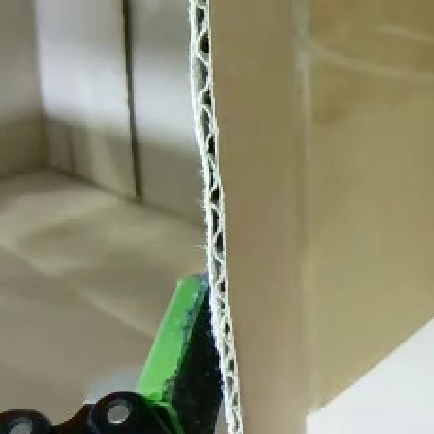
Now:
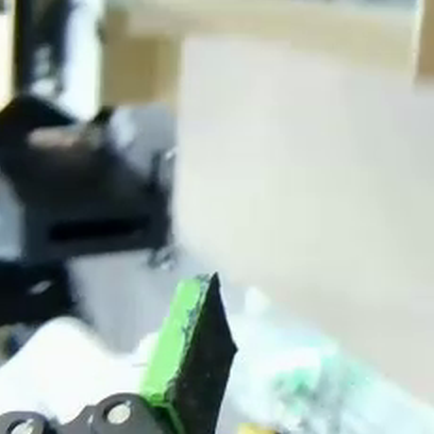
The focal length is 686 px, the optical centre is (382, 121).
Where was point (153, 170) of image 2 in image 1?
out of view
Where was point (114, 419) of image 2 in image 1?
on the gripper
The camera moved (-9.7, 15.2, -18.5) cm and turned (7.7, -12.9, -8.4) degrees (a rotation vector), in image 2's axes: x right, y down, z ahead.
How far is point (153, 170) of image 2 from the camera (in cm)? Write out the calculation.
In image 1: out of view, so can't triangulate
Depth ≈ 295.6 cm
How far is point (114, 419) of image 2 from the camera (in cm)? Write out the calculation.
In image 1: it moves with the camera, so can't triangulate
Depth ≈ 9.4 cm
